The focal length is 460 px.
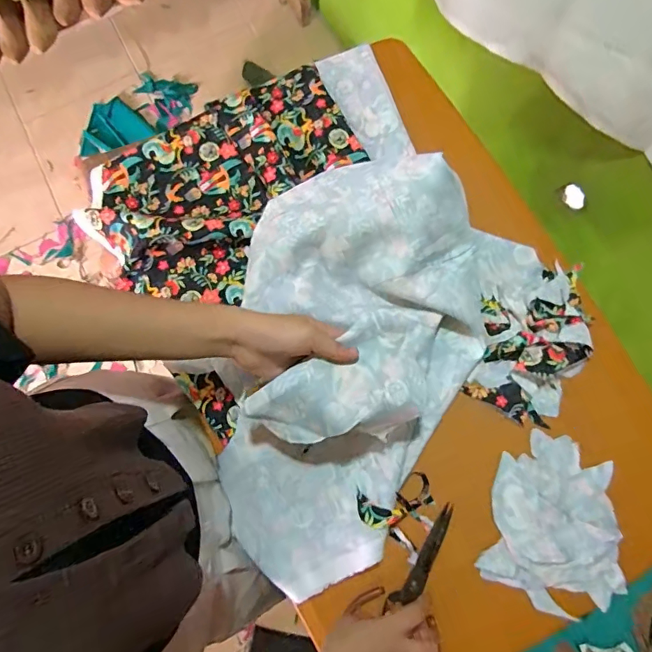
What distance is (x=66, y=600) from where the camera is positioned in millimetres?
223

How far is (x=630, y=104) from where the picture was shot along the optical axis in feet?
2.172

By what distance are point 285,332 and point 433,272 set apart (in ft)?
0.677

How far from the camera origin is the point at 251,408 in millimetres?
435

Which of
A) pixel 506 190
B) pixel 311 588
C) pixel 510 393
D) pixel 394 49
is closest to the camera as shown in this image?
pixel 311 588

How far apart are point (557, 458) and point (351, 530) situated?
248 millimetres

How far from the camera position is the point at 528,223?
34.51 inches

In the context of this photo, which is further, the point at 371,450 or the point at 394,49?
the point at 394,49

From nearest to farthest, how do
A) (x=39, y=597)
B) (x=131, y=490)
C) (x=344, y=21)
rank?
(x=39, y=597) → (x=131, y=490) → (x=344, y=21)

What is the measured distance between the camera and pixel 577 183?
33.80 inches

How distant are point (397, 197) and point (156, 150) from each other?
33.8 centimetres

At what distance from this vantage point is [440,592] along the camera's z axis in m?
0.529

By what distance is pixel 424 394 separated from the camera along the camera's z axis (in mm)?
452

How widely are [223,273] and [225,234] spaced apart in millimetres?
51

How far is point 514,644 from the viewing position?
49.2 centimetres

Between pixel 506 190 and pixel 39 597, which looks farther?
pixel 506 190

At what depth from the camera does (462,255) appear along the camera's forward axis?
0.533 m

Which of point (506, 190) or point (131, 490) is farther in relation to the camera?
point (506, 190)

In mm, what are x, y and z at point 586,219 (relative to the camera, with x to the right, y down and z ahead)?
(497, -203, 876)

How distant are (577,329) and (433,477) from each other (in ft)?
0.793

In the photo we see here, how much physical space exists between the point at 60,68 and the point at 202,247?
4.322ft

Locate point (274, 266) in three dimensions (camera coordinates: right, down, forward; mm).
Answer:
(-59, -68, 527)

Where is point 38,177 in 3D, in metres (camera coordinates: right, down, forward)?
(-0.859, -0.444, 1.376)
